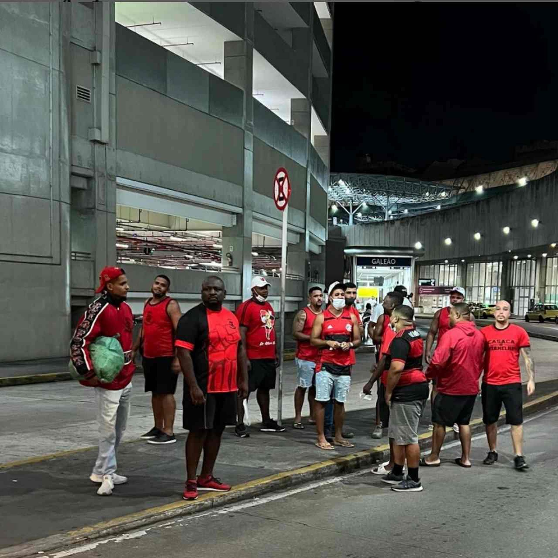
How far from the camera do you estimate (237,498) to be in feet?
21.0

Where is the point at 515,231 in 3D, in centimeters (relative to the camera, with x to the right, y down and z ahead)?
(2023, -404, 5953)

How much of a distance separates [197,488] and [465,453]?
338cm

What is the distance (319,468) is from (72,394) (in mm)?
6996

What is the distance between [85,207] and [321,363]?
1237cm

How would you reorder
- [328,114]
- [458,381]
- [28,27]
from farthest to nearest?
[328,114] > [28,27] > [458,381]

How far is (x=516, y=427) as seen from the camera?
324 inches

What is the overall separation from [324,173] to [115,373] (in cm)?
3670

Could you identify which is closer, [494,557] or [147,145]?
[494,557]

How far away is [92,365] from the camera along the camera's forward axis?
236 inches

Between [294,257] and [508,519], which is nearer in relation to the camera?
[508,519]

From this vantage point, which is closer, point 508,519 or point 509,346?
point 508,519

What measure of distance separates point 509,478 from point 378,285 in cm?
2742

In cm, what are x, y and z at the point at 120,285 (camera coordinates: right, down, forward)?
(-144, 6, 636)

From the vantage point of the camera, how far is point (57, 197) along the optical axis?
18.0m

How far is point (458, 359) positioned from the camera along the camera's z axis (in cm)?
802

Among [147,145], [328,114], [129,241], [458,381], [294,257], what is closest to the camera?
[458,381]

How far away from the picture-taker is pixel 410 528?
5.78m

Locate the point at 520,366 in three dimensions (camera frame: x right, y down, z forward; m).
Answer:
(7.06, 2.54, 20.31)

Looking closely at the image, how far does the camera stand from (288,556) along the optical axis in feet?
16.6

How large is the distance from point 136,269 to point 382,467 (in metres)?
14.0

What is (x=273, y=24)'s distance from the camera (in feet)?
105

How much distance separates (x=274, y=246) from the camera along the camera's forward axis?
37844mm
